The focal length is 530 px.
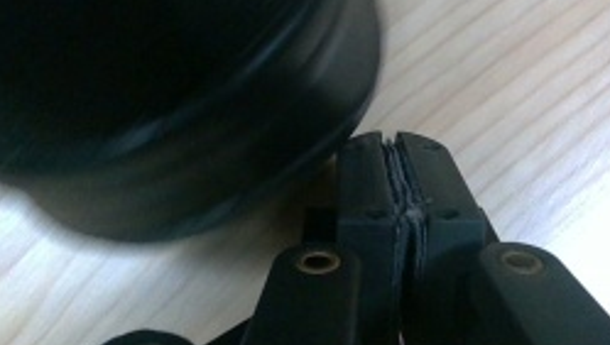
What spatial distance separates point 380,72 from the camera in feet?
0.396

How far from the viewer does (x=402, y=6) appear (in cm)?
12.6

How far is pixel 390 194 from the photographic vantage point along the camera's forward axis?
8.3 centimetres

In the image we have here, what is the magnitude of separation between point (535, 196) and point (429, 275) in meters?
0.050

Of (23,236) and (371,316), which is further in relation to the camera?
(23,236)

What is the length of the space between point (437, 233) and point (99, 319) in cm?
8.3

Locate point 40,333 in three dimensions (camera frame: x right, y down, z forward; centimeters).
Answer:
(-5.9, 3.6, 12.3)

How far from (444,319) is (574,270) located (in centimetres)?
4.8

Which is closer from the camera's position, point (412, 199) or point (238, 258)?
point (412, 199)

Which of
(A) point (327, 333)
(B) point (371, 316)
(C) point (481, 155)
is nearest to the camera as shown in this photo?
(A) point (327, 333)

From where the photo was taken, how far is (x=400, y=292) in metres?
0.081

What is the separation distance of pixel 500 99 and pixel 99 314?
10.3 centimetres

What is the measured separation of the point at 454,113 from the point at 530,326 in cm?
6.9

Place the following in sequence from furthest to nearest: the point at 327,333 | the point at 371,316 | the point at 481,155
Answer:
the point at 481,155, the point at 371,316, the point at 327,333

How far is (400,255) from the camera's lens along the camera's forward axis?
80mm

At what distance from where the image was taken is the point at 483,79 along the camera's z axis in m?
0.121

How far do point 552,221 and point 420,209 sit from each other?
0.051m

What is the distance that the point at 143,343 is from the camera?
2.47 inches

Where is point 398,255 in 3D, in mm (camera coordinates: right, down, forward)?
(14, 12, 79)

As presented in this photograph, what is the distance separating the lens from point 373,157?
92 millimetres

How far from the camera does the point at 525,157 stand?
117 millimetres

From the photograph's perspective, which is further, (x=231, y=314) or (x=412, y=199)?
(x=231, y=314)

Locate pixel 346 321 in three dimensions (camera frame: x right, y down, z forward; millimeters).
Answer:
(5, 17, 62)
